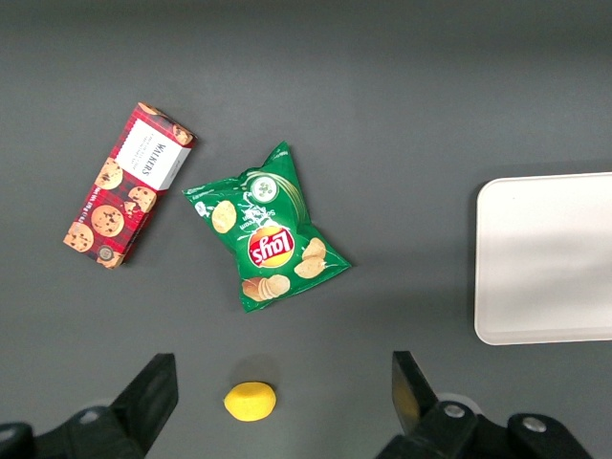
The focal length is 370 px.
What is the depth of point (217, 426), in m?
0.607
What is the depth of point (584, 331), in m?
0.574
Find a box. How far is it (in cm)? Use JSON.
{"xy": [151, 148], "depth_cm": 48.3}
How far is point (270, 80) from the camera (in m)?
0.509
